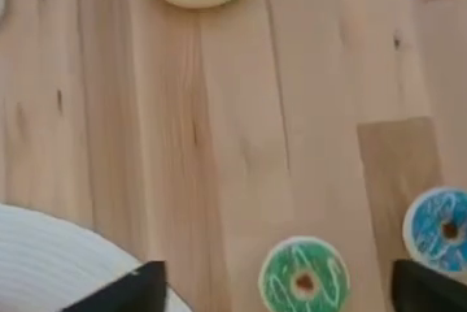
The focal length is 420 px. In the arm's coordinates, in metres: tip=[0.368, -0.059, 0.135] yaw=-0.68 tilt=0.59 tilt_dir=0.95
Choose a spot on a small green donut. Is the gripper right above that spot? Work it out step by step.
Small green donut: at (304, 282)
Where the gripper would land: (274, 296)
Gap right in the picture ≈ 0.017 m
Gap up in the picture ≈ 0.007 m
Picture right, in the arm's axes = (cos(yaw), sin(yaw)) = (cos(-0.68), sin(-0.68)) = (0.778, -0.629)
Picture up, in the arm's axes = (-sin(yaw), cos(yaw)) = (0.629, 0.778)
Move = gap right · picture right + gap up · picture up = 0.017 · (0.778, -0.629) + 0.007 · (0.629, 0.778) = (0.018, -0.005) m
Target = tip + move = (0.368, -0.059) + (0.018, -0.005) = (0.386, -0.064) m
Distance to move = √(0.018² + (-0.005)²) = 0.019 m
Lined up (within 0.02 m)? 0.019 < 0.02, so yes
